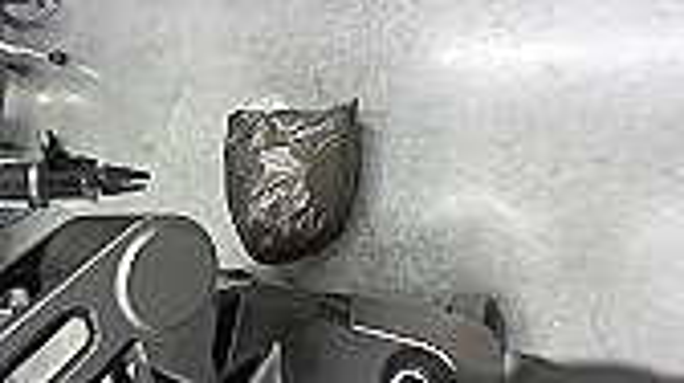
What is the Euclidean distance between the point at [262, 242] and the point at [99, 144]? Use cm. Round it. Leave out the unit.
115

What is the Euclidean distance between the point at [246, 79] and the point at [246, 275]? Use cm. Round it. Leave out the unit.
54

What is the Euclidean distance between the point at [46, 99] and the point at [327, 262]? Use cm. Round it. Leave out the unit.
184

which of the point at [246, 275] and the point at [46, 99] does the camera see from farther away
point at [46, 99]

